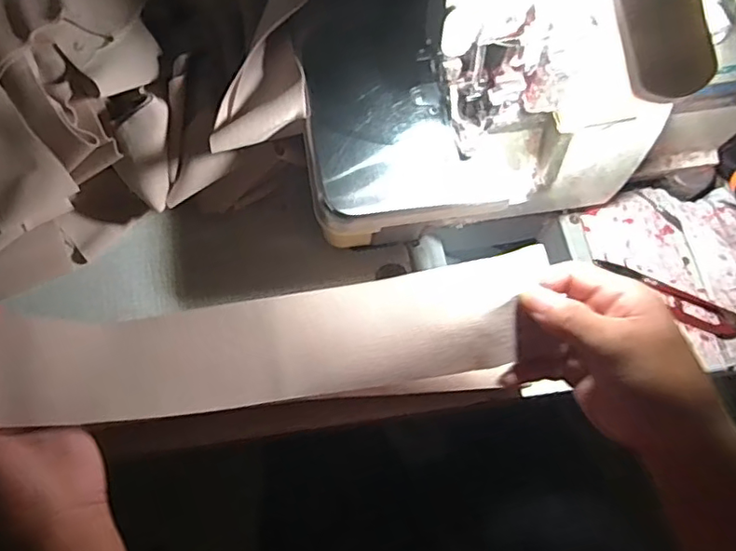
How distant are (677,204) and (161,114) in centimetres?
39.9

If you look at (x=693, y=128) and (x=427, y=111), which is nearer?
(x=427, y=111)

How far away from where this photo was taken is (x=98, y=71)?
368 millimetres

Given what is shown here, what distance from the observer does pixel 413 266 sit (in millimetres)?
454

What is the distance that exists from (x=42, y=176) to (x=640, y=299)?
39.2 centimetres

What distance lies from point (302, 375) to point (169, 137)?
198 millimetres

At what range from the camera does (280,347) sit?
0.34 metres

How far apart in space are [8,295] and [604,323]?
1.332ft

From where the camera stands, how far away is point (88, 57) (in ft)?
1.23

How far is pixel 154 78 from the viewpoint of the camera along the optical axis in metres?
0.40

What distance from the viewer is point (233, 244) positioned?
43.3 cm

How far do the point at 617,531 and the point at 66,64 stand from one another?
1.814 ft

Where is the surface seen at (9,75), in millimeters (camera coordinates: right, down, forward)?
(-246, -137, 365)

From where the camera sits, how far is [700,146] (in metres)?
0.47

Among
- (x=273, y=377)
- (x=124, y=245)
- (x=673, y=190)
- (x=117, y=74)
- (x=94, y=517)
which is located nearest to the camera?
(x=94, y=517)

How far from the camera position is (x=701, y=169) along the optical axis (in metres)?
0.49

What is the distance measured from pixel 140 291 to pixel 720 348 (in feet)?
1.41

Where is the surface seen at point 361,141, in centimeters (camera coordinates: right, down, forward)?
(-0.7, -8.4, 36.0)

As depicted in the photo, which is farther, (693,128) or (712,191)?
(712,191)

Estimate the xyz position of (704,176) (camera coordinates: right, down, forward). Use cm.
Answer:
(25.9, -7.8, 49.0)

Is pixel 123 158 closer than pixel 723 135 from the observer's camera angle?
Yes

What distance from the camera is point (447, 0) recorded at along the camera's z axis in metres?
0.29

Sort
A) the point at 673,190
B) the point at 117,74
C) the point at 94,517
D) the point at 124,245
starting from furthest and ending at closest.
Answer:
the point at 673,190
the point at 124,245
the point at 117,74
the point at 94,517
